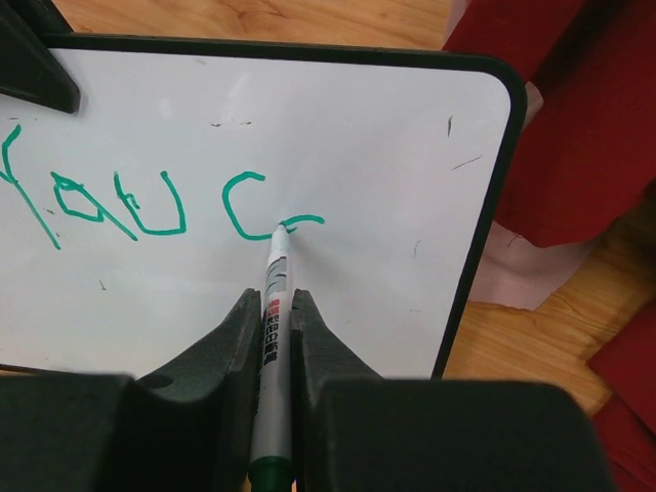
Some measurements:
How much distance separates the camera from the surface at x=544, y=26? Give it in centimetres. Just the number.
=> 17.6
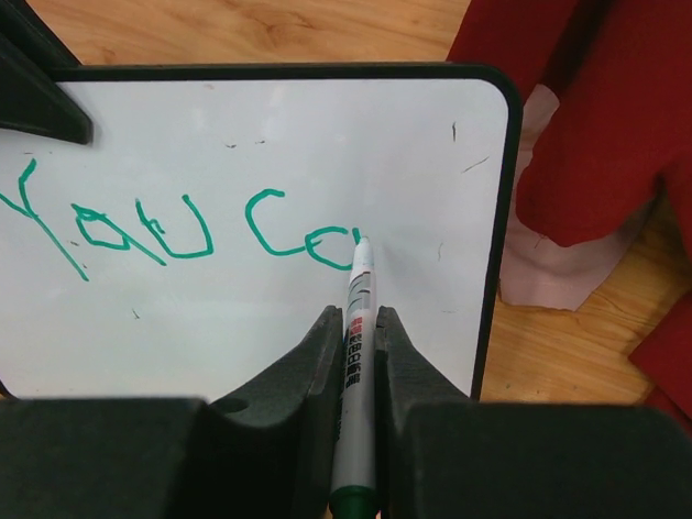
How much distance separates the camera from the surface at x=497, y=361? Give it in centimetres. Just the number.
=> 32.5
